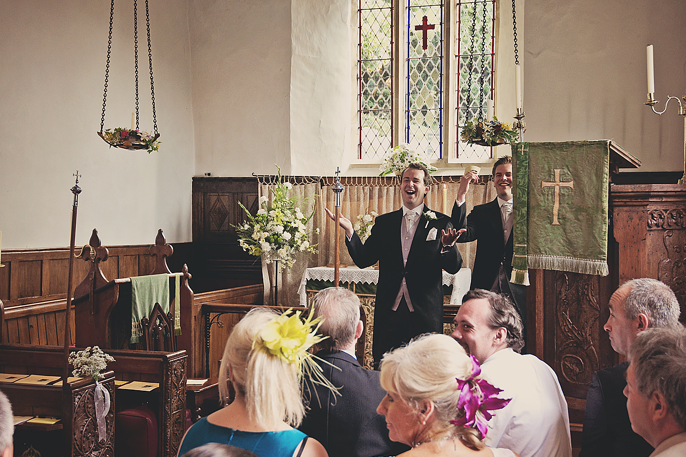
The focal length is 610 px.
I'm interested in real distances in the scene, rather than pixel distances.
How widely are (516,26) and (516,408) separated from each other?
617 cm

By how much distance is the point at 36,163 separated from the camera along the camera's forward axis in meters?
5.83

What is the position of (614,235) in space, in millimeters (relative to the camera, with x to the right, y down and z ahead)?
(1327, 36, 2915)

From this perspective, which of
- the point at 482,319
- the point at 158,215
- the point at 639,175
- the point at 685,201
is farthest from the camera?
the point at 158,215

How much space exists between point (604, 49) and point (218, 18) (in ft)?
15.8

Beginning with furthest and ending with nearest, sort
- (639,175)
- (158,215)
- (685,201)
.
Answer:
1. (158,215)
2. (639,175)
3. (685,201)

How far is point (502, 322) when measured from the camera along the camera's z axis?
2.31 metres

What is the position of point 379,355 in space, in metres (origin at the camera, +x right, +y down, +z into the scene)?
(0.23, 0.80, 3.81)

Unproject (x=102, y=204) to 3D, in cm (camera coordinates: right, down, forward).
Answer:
(-257, -25, 661)

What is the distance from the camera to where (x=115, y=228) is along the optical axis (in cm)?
682

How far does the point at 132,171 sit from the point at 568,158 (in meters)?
5.33

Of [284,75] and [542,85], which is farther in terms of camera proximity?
[284,75]

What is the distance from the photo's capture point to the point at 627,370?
5.25 ft

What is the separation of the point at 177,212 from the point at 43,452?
4821mm

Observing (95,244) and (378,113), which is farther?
(378,113)

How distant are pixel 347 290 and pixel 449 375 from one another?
1.01 metres

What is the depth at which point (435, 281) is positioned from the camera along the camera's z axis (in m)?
3.83

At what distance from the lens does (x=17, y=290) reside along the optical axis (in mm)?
5525

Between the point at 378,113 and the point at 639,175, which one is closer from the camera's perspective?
the point at 639,175

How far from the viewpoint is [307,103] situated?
791 cm

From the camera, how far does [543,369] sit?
2.18m

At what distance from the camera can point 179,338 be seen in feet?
17.5

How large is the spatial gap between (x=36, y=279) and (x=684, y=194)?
535cm
